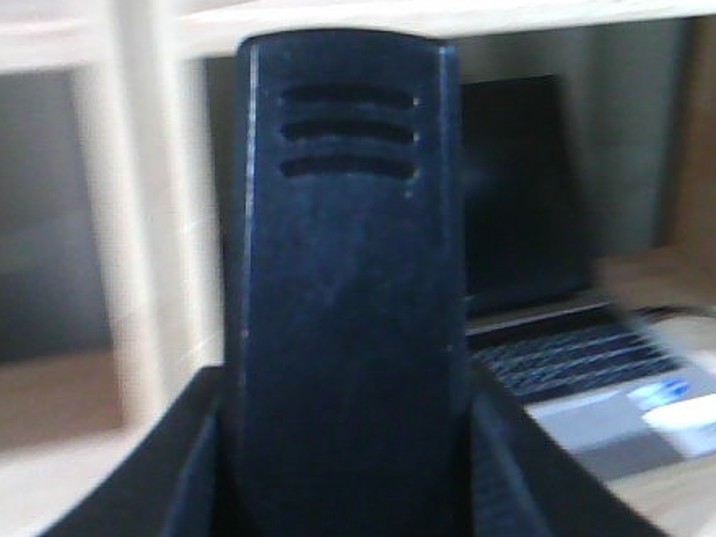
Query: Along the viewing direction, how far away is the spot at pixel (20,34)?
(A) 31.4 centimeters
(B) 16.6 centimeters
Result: A
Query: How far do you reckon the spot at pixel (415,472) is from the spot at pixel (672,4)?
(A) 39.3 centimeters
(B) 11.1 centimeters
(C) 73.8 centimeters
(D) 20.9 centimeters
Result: A
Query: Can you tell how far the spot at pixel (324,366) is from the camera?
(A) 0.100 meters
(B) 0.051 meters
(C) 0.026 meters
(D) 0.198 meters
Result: A
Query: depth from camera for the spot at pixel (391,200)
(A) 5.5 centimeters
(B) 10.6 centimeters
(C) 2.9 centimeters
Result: B
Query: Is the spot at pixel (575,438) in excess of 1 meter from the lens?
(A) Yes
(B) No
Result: B
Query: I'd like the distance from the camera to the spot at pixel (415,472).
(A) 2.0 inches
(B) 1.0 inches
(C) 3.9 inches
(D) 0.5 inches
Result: C
